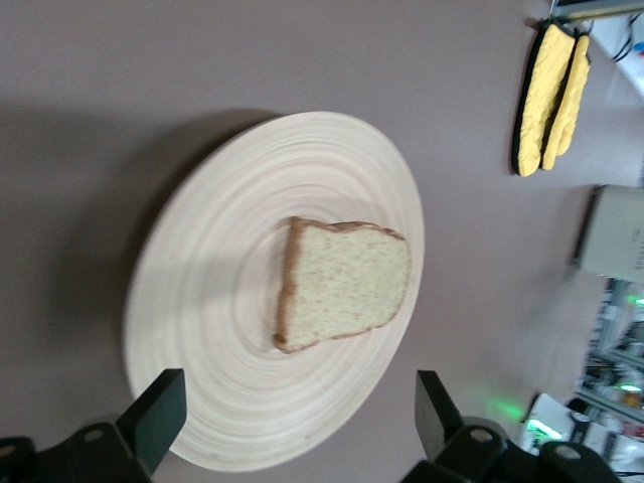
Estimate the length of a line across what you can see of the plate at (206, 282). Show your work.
True size ≈ 29.2 cm
Edge pixels: (189, 460), (359, 119)
Size in the image = √((359 − 189)² + (460 − 119)²) = 381 px
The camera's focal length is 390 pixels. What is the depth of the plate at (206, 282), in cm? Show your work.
Distance from the camera = focal length × true size ÷ size in the image = 390 × 29.2 ÷ 381 = 29.9 cm
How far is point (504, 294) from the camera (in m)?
0.761
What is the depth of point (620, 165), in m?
1.252
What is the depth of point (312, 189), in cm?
32.5
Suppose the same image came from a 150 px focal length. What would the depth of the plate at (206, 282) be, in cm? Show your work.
Distance from the camera = focal length × true size ÷ size in the image = 150 × 29.2 ÷ 381 = 11.5 cm
